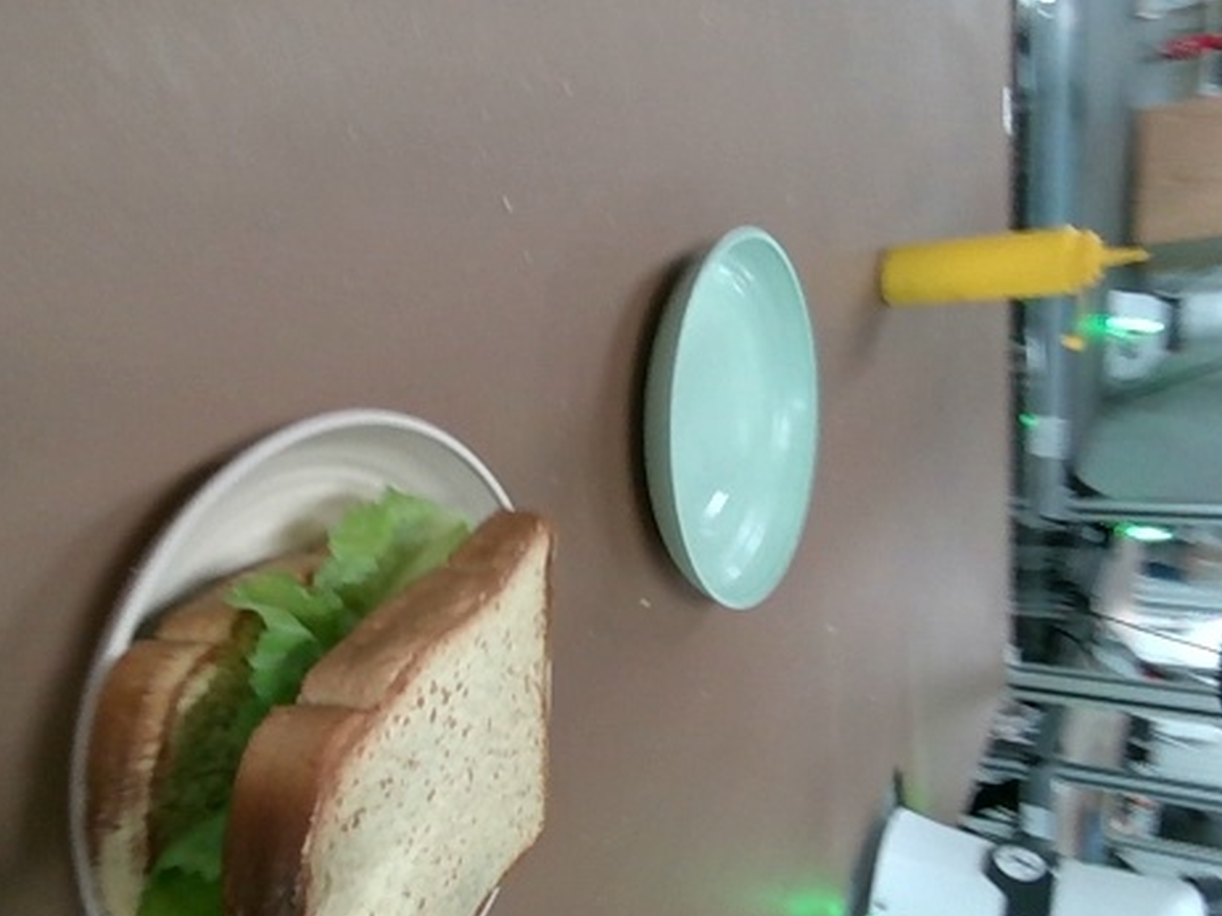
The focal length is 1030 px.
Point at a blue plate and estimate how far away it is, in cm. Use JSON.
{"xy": [735, 376], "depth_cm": 58.9}
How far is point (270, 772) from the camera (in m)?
0.218
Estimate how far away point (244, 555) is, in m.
0.301
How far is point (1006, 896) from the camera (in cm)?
87.2
